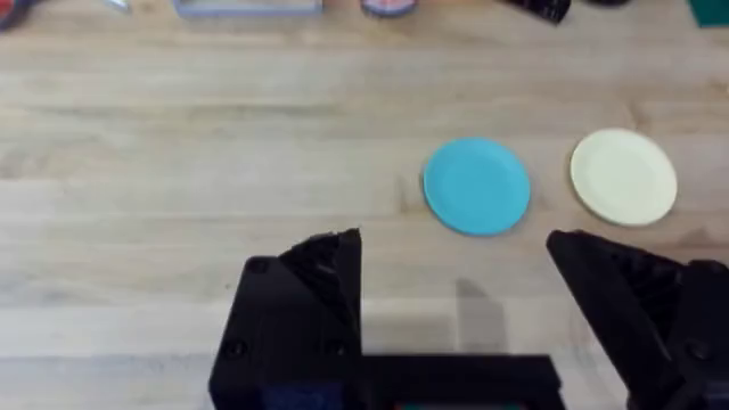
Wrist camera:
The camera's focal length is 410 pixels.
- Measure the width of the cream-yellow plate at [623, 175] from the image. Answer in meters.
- 0.12 m.
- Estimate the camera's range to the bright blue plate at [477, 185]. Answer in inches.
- 18 in.
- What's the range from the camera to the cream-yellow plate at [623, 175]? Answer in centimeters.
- 46 cm.
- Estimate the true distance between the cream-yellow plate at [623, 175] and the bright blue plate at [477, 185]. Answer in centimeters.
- 16 cm.
